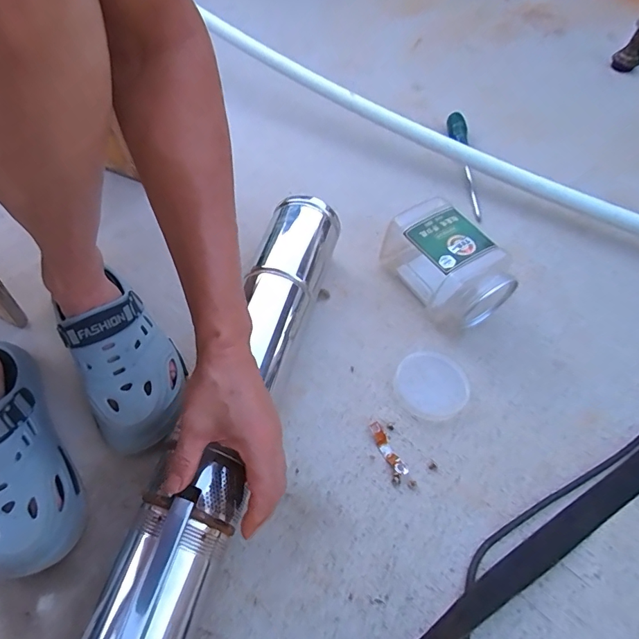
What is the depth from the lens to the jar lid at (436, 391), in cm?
49.8
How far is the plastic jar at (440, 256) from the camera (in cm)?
53.1
